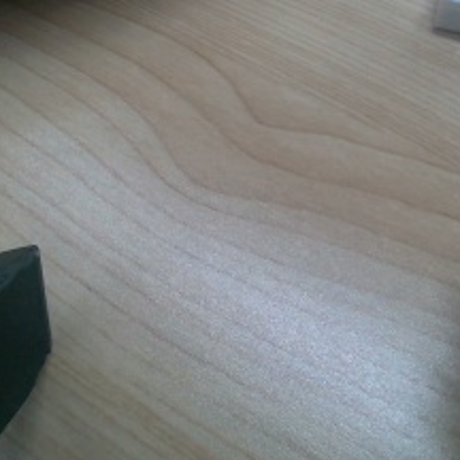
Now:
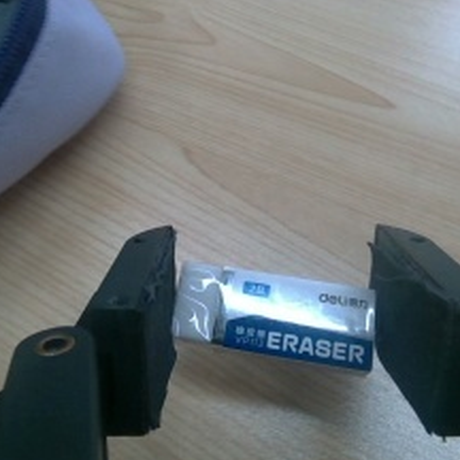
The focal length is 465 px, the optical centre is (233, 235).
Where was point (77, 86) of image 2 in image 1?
out of view
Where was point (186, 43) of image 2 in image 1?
out of view
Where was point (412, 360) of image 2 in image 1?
on the gripper
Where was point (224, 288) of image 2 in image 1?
out of view
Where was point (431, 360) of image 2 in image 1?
on the gripper
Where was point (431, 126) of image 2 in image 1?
out of view
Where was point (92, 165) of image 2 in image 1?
out of view
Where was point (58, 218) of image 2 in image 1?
out of view
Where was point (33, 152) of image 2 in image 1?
out of view
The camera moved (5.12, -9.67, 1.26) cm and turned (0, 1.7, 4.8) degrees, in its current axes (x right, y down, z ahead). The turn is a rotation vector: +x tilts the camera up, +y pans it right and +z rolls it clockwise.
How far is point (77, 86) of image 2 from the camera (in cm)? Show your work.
Match in image 1: out of view, so can't triangulate
Estimated depth: about 13.4 cm
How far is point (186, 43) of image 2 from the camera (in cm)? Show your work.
Match in image 1: out of view, so can't triangulate
Estimated depth: about 18.0 cm
